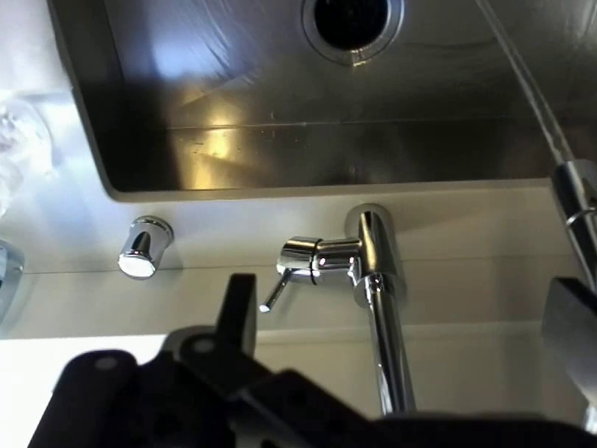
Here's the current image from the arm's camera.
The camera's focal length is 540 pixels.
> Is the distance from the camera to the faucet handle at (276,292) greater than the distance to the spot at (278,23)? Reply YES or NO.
NO.
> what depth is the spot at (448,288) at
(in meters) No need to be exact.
0.61 meters.
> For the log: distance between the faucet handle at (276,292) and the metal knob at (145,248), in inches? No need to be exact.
6 inches.
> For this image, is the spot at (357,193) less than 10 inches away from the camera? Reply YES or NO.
NO.
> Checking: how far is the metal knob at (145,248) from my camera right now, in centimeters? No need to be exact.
56 centimeters.
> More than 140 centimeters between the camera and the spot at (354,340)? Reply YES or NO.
NO.
